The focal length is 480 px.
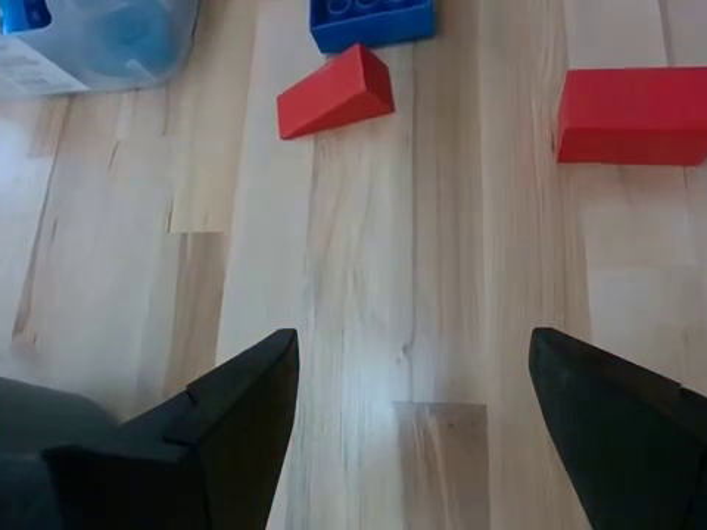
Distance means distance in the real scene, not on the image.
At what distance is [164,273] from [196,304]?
0.028m

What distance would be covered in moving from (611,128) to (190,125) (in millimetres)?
224

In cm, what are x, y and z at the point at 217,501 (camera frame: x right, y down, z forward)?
(-1.9, 3.2, 6.5)

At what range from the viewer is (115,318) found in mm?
261

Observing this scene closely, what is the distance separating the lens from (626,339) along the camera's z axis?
0.193 metres

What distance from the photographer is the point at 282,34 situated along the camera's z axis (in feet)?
0.939

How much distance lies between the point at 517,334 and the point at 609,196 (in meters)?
0.076

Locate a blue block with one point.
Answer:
(368, 18)

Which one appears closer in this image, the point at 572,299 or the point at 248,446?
the point at 248,446

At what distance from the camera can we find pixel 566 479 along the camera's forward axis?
185 mm

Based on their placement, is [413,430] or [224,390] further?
[413,430]

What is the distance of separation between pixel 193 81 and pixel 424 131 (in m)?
0.150

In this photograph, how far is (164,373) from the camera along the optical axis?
0.244 meters

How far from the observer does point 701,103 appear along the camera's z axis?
0.181 metres

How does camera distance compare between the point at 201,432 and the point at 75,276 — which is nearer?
the point at 201,432

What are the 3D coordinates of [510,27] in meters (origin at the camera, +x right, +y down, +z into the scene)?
(0.082, -0.125, 0.247)

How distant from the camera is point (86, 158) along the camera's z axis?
0.980 ft

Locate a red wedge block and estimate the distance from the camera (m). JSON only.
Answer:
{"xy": [336, 92], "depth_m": 0.243}

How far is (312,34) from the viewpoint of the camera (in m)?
0.254
